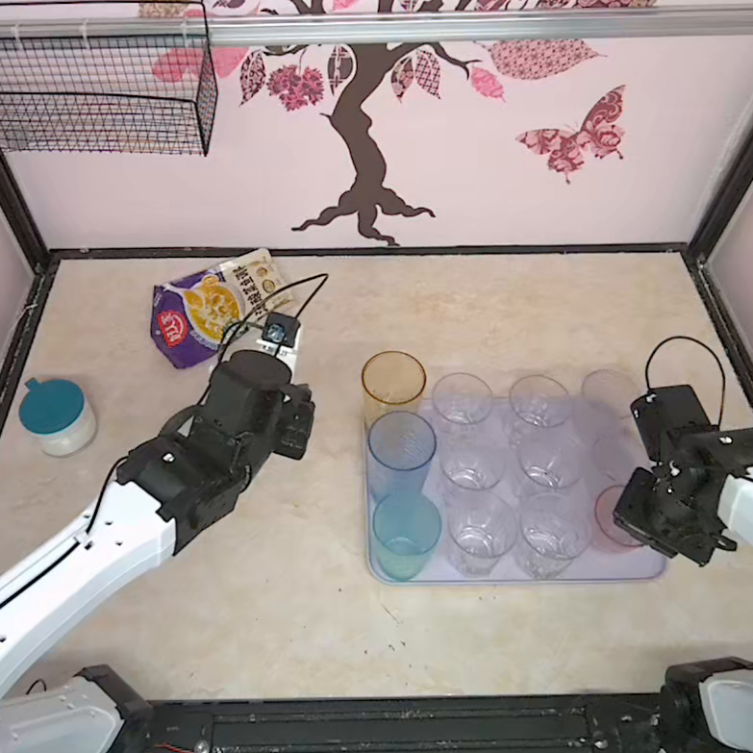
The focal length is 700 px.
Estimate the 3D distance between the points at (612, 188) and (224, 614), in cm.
90.9
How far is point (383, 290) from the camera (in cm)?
119.2
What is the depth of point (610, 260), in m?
1.245
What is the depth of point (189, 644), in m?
0.835
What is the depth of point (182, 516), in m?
0.534
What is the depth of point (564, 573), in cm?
86.6
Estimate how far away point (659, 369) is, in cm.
107.6
